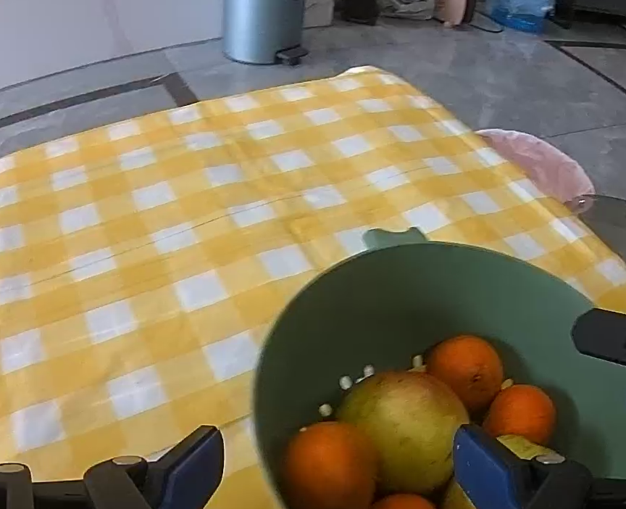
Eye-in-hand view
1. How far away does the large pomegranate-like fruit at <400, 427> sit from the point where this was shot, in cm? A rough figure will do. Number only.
22
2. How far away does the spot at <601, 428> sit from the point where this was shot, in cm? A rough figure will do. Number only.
25
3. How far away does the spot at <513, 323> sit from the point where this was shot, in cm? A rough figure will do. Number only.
29
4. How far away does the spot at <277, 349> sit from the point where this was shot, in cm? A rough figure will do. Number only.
23
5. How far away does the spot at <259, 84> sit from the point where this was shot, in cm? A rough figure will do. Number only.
144
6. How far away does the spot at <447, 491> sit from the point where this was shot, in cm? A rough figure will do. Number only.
23
